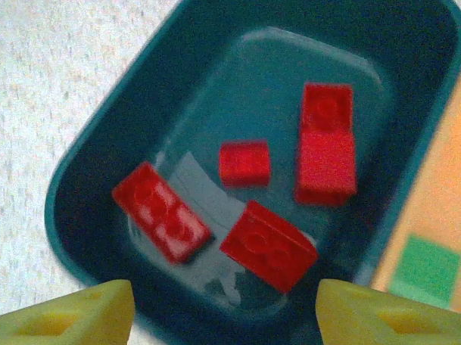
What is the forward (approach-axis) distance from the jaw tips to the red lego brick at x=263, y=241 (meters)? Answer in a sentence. Depth-wise, along the approach, the red lego brick at x=263, y=241 lies in front of the fingers by 0.066 meters.
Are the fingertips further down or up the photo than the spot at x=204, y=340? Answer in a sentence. The fingertips are further up in the photo.
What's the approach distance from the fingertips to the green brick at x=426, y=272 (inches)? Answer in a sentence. In the pointing direction, the distance still to close between the jaws and the green brick at x=426, y=272 is 2.3 inches.
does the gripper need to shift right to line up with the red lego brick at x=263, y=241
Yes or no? Yes.
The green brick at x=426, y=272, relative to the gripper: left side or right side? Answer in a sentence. Relative to my fingers, the green brick at x=426, y=272 is on my right.
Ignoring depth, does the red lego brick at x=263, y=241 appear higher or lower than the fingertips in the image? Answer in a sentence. In the image, the red lego brick at x=263, y=241 appears higher than the fingertips.
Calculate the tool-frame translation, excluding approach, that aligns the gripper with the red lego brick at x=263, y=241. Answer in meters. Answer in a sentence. In the gripper frame, pointing the fingers straight at the red lego brick at x=263, y=241 calls for a shift of 0.022 meters right and 0.030 meters down.
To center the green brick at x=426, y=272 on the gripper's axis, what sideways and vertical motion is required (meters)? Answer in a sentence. Aligning the claw with the green brick at x=426, y=272 in gripper coordinates takes 0.115 meters right and 0.046 meters down.
